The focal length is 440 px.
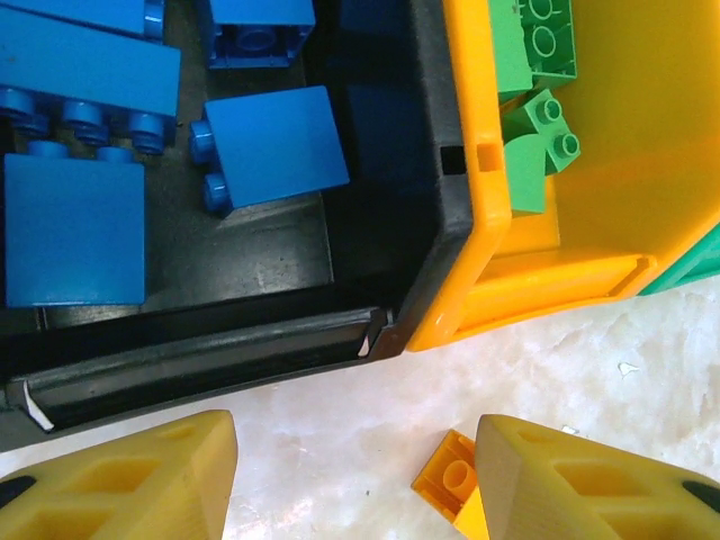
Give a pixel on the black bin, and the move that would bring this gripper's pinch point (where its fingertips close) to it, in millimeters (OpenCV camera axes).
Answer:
[203, 360], offset (-41, -11, 26)

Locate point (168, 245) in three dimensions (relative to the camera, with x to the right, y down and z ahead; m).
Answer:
(-0.064, -0.010, 0.152)

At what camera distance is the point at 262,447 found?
0.17m

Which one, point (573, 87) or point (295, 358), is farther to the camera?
point (573, 87)

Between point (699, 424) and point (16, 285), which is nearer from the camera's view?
point (16, 285)

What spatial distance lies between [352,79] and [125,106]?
66 mm

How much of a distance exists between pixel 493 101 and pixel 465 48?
0.56 inches

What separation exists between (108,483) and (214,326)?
5.9cm

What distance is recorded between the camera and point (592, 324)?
23.4 cm

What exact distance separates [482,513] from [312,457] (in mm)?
68

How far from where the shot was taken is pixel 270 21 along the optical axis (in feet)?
0.44

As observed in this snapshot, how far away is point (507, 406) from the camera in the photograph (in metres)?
0.21

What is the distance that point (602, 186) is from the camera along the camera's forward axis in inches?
7.73

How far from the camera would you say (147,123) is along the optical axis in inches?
4.87

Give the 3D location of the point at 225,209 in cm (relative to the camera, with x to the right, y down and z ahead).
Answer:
(-4.1, -2.1, 14.4)

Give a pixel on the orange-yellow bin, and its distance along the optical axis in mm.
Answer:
[630, 169], 184 mm

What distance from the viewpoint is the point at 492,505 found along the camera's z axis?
0.08m

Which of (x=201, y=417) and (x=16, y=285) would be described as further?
(x=16, y=285)

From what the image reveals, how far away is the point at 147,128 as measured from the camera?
0.407 feet

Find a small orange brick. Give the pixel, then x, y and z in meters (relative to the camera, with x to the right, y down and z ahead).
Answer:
[450, 478], at (0.040, 0.084, 0.180)
